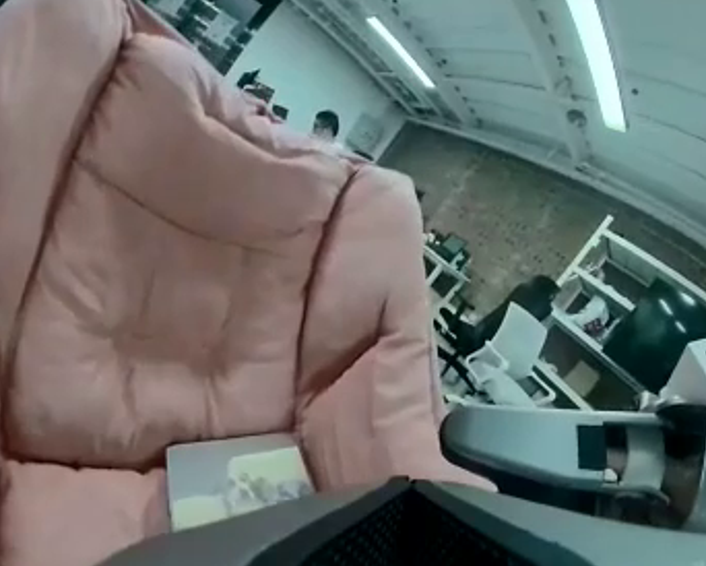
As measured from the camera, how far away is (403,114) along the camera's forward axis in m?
5.710

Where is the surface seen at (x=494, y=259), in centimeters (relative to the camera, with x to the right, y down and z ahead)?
(178.2, -33.9, 374.5)

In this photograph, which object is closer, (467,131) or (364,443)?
(364,443)

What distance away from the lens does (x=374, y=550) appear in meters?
0.075

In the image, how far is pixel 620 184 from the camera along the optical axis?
2.810 m

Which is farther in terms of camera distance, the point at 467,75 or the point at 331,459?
the point at 467,75

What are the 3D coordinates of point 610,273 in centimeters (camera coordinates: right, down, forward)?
(259.2, -17.7, 257.3)

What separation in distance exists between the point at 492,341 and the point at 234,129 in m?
1.952

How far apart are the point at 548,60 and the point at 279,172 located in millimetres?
3240

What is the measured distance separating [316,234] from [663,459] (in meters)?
0.491

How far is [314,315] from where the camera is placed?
1.564ft

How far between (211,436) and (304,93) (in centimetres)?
561.0

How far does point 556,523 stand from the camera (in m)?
0.057

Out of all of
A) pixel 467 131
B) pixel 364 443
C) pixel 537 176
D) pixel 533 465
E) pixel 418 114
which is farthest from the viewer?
pixel 418 114

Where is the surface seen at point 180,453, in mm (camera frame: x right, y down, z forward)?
(-214, 195, 326)

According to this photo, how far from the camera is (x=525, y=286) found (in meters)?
2.119

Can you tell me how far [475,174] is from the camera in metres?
4.451

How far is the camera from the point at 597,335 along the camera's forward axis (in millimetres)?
2137

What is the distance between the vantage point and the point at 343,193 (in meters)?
0.538

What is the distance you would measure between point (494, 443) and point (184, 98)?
0.443 metres

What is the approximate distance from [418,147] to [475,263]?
9.600ft

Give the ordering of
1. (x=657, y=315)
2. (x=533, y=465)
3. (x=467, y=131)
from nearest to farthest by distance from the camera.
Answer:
(x=533, y=465), (x=657, y=315), (x=467, y=131)

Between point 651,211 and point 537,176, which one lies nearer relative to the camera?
point 651,211
